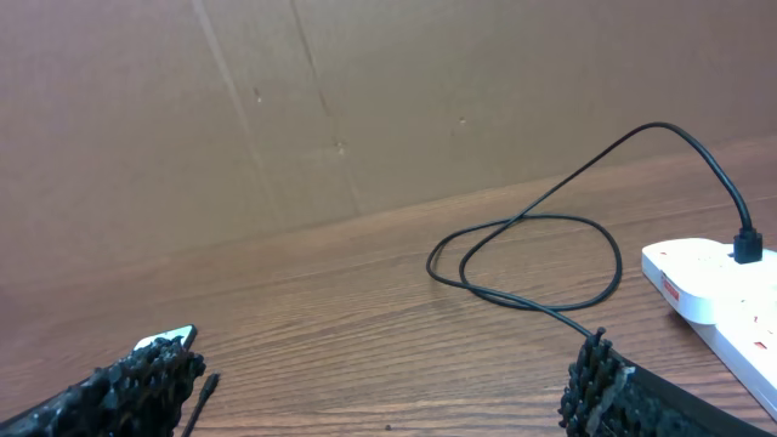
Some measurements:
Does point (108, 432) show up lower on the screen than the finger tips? yes
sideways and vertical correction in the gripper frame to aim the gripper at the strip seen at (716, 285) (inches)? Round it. 9 right / 3 down
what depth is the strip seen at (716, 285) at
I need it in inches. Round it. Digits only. 10
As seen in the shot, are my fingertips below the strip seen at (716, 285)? yes
